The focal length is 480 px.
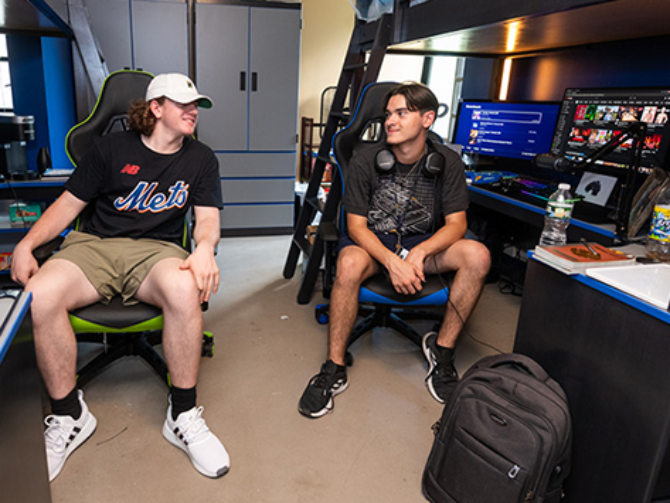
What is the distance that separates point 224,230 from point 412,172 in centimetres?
234

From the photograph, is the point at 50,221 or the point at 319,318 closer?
the point at 50,221

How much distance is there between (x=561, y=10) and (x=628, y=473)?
4.40 feet

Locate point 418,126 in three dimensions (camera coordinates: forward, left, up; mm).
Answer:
(2197, -352, 554)

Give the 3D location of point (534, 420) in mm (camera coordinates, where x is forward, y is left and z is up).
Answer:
(1393, -510, -441)

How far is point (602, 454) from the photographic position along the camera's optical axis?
1413 millimetres

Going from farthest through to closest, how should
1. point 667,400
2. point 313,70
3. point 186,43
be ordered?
point 313,70 → point 186,43 → point 667,400

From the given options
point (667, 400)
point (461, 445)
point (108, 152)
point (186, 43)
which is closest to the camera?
point (667, 400)

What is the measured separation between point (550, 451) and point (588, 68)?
236cm

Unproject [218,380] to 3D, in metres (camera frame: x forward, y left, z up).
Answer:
(2.04, 0.51, -0.55)

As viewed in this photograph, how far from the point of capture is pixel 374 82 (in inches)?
98.6

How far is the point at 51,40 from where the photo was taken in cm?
284

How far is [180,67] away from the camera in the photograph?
3701 mm

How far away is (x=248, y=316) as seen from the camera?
8.72 ft

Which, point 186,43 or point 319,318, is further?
point 186,43

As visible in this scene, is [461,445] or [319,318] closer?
[461,445]

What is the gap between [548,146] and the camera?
290 cm

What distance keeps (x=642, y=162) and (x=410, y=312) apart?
4.21 feet

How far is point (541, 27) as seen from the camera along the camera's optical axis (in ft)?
7.41

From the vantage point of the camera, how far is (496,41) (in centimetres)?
276

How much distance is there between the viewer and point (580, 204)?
248 centimetres

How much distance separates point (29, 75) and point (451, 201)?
109 inches

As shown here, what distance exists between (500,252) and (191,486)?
262cm
